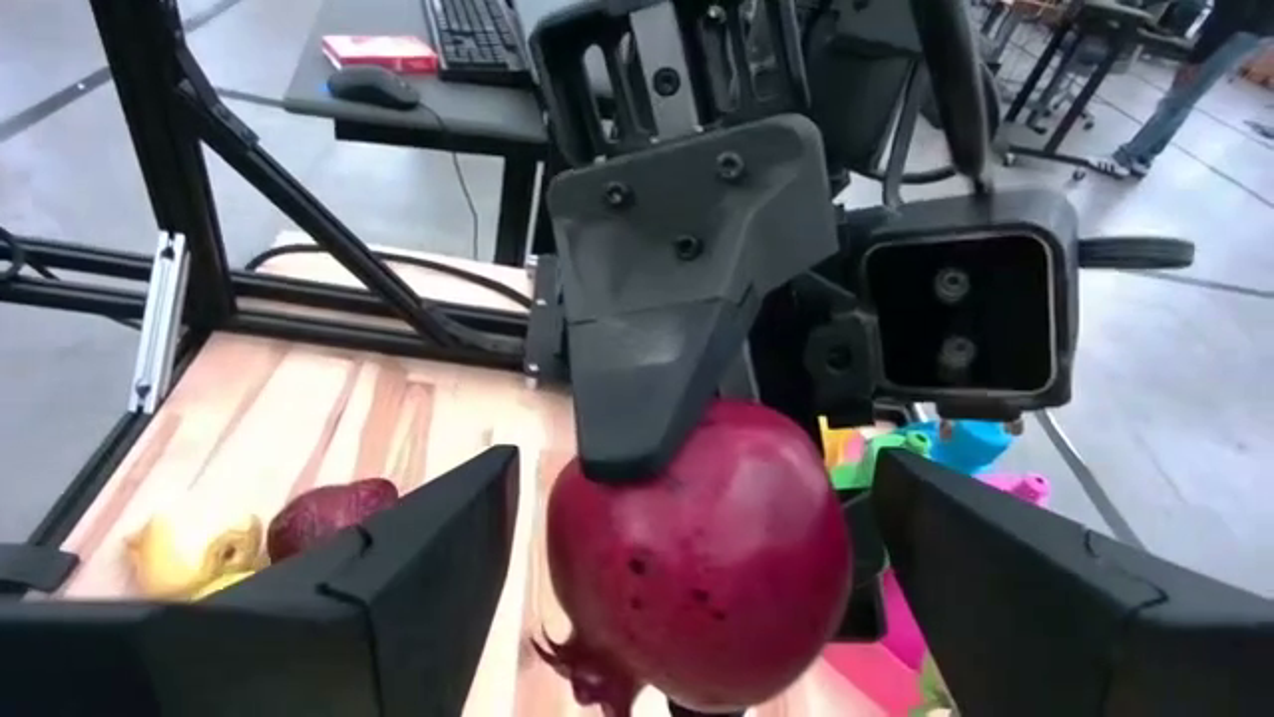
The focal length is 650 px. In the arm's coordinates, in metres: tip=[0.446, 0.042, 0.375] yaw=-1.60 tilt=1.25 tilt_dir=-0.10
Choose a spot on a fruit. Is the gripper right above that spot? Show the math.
Fruit: at (701, 554)
Going straight down, the gripper lands at: (701, 471)
Error right in the picture ~ -0.002 m
Error up in the picture ~ -0.018 m
Picture right, in the arm's axes = (cos(yaw), sin(yaw)) = (cos(-1.60), sin(-1.60)) = (-0.029, -1.000)
Picture up, in the arm's axes = (-sin(yaw), cos(yaw)) = (1.000, -0.029)
Move = error right * picture right + error up * picture up = -0.002 * (-0.029, -1.000) + (-0.018) * (1.000, -0.029) = (-0.018, 0.003) m
New position = tip + move = (0.446, 0.042) + (-0.018, 0.003) = (0.428, 0.045) m
Length of the move = sqrt((-0.018)**2 + 0.003**2) = 0.018 m
Lined up (within 0.02 m)? 0.018 < 0.02, so yes
